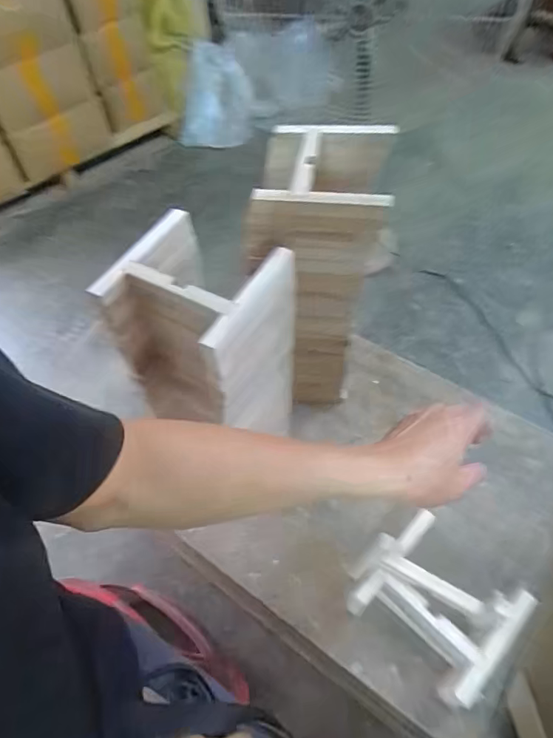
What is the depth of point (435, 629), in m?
0.520
